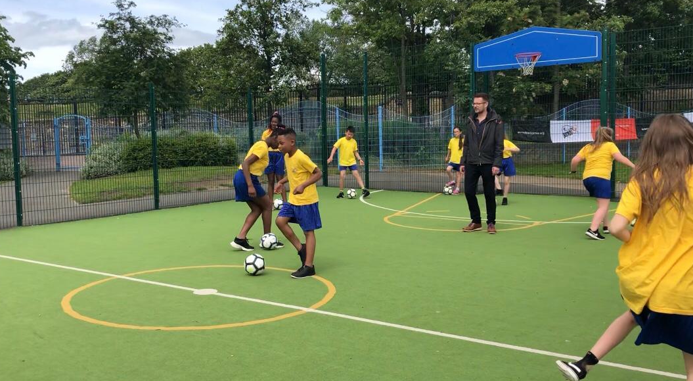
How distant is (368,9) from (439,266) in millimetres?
25040

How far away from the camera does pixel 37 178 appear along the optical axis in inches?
514

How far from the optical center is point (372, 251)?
9061 mm

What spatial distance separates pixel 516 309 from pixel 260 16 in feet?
81.9

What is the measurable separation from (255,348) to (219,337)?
45cm

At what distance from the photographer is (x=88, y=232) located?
11332 mm

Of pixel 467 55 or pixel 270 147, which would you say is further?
pixel 467 55

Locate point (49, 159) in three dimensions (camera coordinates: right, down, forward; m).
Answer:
(-6.10, -0.63, 12.86)

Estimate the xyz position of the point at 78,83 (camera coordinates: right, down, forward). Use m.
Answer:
(-11.84, -4.70, 27.70)

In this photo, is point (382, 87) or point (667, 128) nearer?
point (667, 128)

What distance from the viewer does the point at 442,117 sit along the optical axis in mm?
17579

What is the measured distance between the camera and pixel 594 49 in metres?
14.2

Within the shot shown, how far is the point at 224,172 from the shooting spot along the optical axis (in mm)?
15891

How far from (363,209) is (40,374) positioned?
9503 millimetres

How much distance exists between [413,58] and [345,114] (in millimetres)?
2837

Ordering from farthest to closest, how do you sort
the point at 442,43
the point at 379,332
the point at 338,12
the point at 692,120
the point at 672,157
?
the point at 338,12, the point at 442,43, the point at 692,120, the point at 379,332, the point at 672,157

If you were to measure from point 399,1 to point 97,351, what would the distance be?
26.9 m

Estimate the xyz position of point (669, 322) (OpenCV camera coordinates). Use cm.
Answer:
(167, 68, 327)

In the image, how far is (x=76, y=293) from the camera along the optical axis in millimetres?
6876

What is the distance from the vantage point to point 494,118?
1051cm

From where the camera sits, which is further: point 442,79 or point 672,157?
point 442,79

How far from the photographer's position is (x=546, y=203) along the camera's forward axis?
14.2m

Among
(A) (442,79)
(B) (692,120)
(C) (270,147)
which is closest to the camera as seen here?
(C) (270,147)
